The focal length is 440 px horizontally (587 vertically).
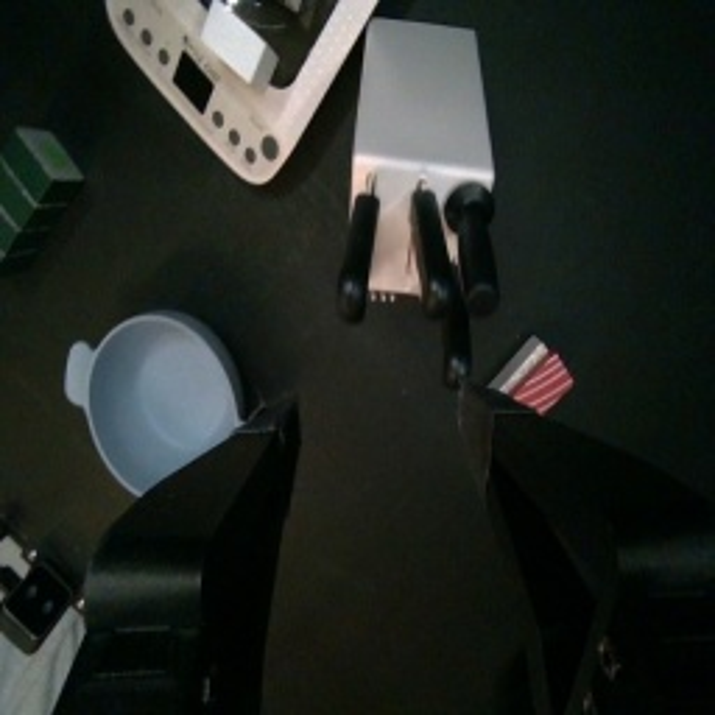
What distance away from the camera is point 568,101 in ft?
1.088

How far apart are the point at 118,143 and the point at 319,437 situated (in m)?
0.249

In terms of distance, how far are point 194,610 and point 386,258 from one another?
0.197 meters

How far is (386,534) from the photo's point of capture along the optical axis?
413mm

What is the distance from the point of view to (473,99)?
0.260m

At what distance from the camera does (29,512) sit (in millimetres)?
430

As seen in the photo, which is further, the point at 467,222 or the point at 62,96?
the point at 62,96

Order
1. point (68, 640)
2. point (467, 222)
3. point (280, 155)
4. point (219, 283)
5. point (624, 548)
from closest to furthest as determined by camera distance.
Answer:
1. point (624, 548)
2. point (467, 222)
3. point (280, 155)
4. point (219, 283)
5. point (68, 640)

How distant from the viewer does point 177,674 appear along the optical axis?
67mm

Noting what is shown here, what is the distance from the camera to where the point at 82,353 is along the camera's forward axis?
33.7cm

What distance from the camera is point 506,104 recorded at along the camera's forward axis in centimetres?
33.5

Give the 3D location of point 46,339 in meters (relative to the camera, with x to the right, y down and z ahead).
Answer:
(-0.284, -0.011, 0.393)

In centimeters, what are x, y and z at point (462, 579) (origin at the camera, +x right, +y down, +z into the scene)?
(9.8, 16.1, 41.8)

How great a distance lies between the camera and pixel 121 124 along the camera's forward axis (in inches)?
13.87

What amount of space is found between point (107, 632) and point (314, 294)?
1.019 ft

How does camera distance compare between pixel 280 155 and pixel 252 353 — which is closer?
pixel 280 155

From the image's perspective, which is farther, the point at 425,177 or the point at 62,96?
the point at 62,96

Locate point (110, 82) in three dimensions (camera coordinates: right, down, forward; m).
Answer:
(-0.199, -0.164, 0.346)

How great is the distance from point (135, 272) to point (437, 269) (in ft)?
0.964

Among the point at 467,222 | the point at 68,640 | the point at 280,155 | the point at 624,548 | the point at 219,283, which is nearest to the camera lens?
the point at 624,548

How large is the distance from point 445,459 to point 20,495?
1.356 ft

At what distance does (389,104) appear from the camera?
9.79 inches

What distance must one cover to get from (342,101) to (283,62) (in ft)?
0.168
